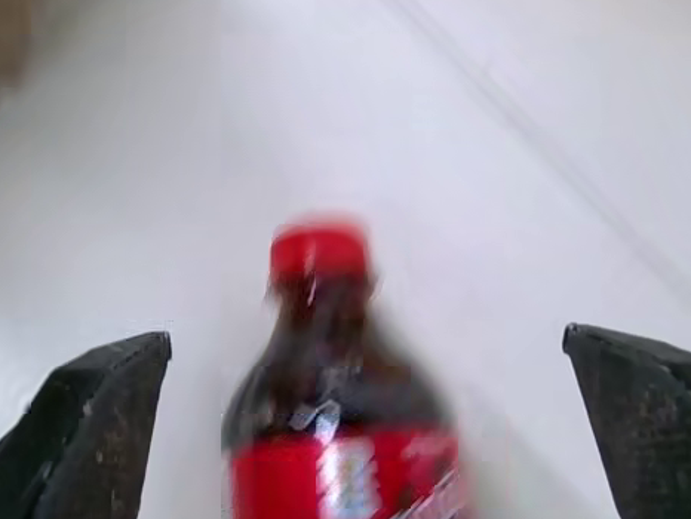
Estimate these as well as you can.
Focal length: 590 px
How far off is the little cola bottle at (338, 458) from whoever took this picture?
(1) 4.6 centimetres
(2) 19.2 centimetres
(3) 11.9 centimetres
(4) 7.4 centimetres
3
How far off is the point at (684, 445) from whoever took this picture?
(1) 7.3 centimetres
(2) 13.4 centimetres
1
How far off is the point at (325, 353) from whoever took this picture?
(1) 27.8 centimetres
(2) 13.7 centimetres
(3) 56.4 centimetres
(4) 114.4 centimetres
2
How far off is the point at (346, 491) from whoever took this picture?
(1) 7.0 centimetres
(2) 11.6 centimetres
2
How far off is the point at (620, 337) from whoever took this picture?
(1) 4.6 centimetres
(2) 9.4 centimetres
2
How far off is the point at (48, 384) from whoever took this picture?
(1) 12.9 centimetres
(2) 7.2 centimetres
2
